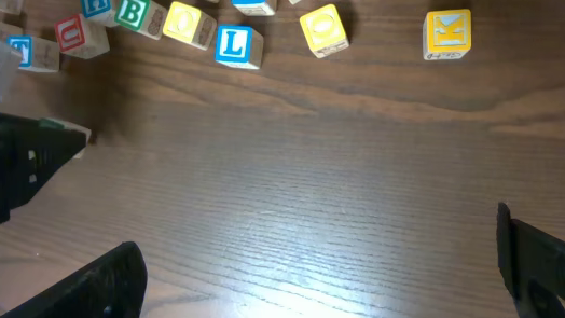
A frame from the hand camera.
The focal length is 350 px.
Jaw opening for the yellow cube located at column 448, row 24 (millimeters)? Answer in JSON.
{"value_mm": 32}
